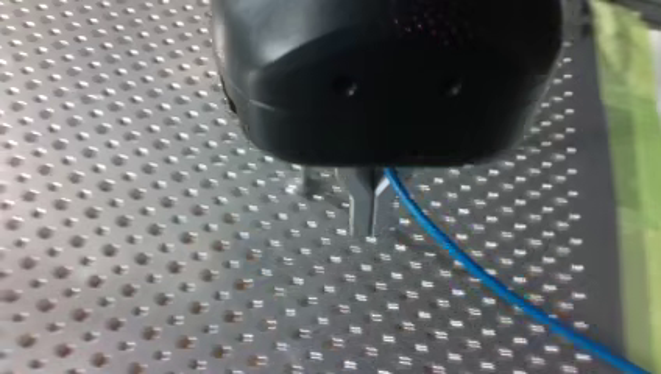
Verify: the spot at pixel (371, 254) has smaller depth from the camera than the green tape located at (622, 117). Reply YES or NO.
Answer: YES.
Quick one: depth of the spot at pixel (335, 284)?
Answer: 0.294 m.
the depth at the spot at pixel (610, 45)?
Answer: 0.432 m.
Could you estimate how far the spot at pixel (544, 250) is from the camera?
Answer: 0.325 m.
Need depth of the spot at pixel (39, 112) from the camera.
Answer: 0.323 m.
Check whether the distance from the camera to the spot at pixel (424, 321) is below 0.7 m. Reply YES or NO.
Answer: YES.
Measure the green tape located at (622, 117) to the spot at pixel (424, 321), straight line.
Answer: 0.254 m.
